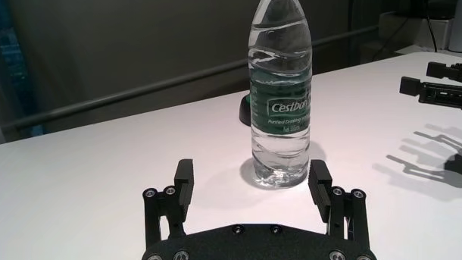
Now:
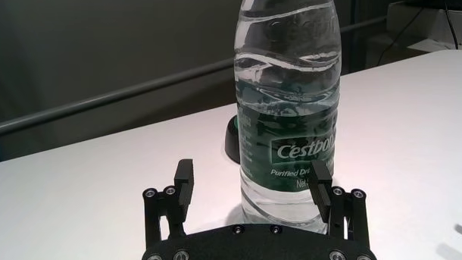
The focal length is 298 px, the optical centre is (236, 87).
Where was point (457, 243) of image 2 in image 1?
[386, 165]
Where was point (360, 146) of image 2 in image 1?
[336, 117]
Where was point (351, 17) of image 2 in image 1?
[348, 25]
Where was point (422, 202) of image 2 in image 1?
[370, 146]
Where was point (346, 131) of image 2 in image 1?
[327, 108]
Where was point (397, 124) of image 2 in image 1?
[365, 104]
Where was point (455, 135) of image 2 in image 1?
[405, 111]
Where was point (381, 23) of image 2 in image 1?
[373, 31]
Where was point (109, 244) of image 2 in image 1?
[168, 168]
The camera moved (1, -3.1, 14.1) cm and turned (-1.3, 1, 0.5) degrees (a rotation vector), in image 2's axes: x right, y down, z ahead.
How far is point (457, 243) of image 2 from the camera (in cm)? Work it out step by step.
Match in image 1: (386, 165)
Lens distortion: small
Without the rotation = (386, 165) rotated by (1.3, -1, -0.5) degrees = (379, 156)
Parallax in y = 156 − 243 = -87 px
Pixels from centre = 156 − 87 = 69 px
Depth = (focal length × move down − pixels from centre × move ahead) ÷ parallax = (298 × (-3.1) − 69 × 14.1) ÷ (-87) = (-923.8 − 972.9) ÷ (-87) = -1896.7 ÷ (-87) = 21.8 cm
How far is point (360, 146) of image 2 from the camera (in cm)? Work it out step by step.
Match in image 1: (336, 117)
Lens distortion: small
Without the rotation = (336, 117) rotated by (1.3, -1, -0.5) degrees = (330, 109)
Parallax in y = 109 − 146 = -37 px
Pixels from centre = 109 − 87 = 22 px
Depth = (focal length × move down − pixels from centre × move ahead) ÷ parallax = (298 × (-3.1) − 22 × 14.1) ÷ (-37) = (-923.8 − 310.2) ÷ (-37) = -1234 ÷ (-37) = 33.4 cm
